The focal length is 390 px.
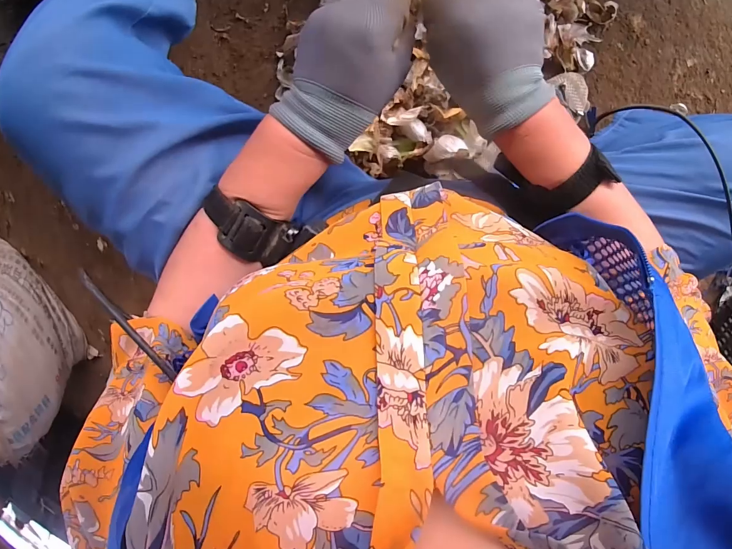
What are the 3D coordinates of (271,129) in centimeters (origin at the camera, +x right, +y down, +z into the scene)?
(-7.0, -9.7, 25.2)

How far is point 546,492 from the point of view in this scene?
4.57 inches

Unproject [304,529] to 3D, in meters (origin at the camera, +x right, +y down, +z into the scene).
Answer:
(-0.030, 0.096, 0.122)

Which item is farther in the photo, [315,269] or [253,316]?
[315,269]

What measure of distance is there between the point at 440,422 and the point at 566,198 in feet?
0.65

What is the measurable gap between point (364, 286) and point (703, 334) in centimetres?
25.5

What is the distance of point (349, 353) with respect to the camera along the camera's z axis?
162 mm

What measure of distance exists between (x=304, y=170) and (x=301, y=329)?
134 mm

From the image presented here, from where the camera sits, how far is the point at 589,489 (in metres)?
0.11

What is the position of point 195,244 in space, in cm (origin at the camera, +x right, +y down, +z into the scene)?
(-12.9, -1.8, 26.8)

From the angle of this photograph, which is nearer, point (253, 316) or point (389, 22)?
point (253, 316)

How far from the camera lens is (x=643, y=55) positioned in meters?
0.45

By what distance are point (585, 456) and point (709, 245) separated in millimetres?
296

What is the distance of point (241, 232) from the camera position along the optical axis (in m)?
0.26

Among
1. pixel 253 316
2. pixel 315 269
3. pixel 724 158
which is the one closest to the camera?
pixel 253 316

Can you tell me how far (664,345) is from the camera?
11.7cm

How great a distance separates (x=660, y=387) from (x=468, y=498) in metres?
0.08

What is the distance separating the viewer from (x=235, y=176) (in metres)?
0.26

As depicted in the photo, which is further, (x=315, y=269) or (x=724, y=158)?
(x=724, y=158)

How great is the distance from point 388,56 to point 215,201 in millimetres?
159

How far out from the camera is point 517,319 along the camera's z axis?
0.16m

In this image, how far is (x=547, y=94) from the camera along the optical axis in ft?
0.76

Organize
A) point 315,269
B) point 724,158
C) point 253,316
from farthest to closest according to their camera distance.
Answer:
1. point 724,158
2. point 315,269
3. point 253,316
